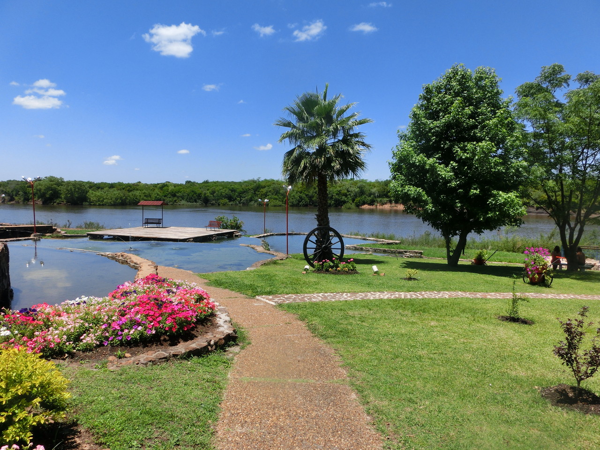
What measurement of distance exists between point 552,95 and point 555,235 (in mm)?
14603

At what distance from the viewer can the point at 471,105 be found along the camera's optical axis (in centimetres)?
1479

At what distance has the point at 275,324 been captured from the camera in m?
6.66

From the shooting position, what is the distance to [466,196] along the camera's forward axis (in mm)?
14266

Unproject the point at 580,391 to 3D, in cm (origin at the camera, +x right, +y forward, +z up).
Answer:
(322, 404, -191)

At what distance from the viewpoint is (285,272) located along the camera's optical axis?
12.3 m

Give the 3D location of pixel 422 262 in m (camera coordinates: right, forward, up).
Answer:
(6.05, 17.34, -1.84)

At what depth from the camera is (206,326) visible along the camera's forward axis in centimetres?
590

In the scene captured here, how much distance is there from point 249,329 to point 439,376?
329 cm

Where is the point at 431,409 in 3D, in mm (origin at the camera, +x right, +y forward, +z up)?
(1383, 3697, -1945)

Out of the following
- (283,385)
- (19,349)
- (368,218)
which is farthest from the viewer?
(368,218)

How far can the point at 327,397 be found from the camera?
3947mm

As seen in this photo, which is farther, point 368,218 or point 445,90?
point 368,218

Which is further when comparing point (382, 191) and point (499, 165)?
point (382, 191)

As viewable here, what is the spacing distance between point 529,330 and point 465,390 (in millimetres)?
3224

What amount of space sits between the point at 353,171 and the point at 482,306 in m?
9.07

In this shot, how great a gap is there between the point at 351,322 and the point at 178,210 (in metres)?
67.8

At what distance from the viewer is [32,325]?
15.0 ft

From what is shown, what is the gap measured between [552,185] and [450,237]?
4782 mm

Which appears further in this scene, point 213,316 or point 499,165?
point 499,165

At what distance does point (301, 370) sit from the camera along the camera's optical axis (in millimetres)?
4664

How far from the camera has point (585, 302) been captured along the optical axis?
8.94 m

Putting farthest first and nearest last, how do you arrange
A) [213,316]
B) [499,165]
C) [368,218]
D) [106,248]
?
1. [368,218]
2. [106,248]
3. [499,165]
4. [213,316]
